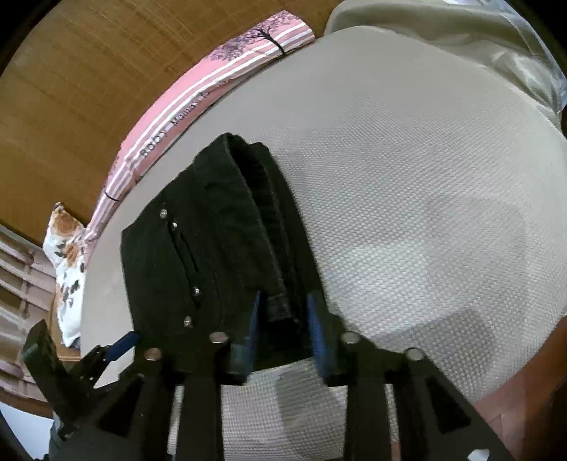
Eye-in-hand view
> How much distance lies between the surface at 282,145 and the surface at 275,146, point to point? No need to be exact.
1 centimetre
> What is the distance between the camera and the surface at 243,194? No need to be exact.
13 centimetres
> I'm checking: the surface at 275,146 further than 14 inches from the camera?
No
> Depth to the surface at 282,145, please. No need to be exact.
22 centimetres
